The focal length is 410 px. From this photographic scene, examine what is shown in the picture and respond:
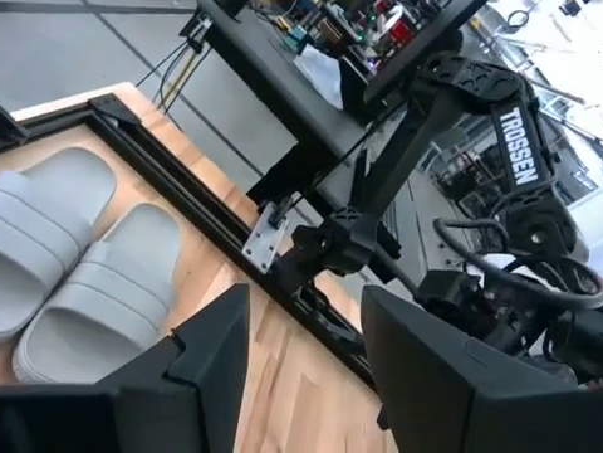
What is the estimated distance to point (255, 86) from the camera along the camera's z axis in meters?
0.837

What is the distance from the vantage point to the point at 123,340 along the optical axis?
1.102 ft

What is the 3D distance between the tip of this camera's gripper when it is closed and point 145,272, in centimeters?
30.4

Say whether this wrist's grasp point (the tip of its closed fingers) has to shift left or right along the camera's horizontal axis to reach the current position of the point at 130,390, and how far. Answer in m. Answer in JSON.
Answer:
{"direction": "left", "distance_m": 0.017}

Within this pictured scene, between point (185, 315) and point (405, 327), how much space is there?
1.384 feet

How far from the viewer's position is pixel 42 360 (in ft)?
0.965

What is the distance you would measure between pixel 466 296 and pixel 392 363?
0.287 m

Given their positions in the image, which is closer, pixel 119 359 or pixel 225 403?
pixel 225 403

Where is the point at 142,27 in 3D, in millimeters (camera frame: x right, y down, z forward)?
(-1133, -1417, 2809)

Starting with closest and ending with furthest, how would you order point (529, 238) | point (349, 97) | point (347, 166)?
point (529, 238) → point (347, 166) → point (349, 97)

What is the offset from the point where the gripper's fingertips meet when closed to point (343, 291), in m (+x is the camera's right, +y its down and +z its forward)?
(0.078, 0.105, 0.684)

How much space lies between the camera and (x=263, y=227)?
2.212 ft

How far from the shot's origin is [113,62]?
7.444ft

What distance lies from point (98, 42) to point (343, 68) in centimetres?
191.6

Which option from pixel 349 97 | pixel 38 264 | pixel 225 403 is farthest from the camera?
pixel 349 97

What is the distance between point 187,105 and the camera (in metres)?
2.579

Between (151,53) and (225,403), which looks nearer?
(225,403)

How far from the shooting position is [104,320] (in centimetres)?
32.6

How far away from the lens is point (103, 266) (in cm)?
34.7

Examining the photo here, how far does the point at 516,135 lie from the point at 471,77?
9.8cm

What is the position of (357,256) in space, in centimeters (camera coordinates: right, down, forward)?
(7.3, 4.0, 55.0)

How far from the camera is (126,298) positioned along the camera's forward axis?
34.6cm

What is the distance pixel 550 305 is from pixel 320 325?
0.327 metres

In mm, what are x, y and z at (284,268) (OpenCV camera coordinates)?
(-27, 63, 610)

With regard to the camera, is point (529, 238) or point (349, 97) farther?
point (349, 97)

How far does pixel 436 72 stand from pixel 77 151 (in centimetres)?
44.7

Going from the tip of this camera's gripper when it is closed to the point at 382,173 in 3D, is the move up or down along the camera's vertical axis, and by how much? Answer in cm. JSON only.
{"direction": "up", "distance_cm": 9.2}
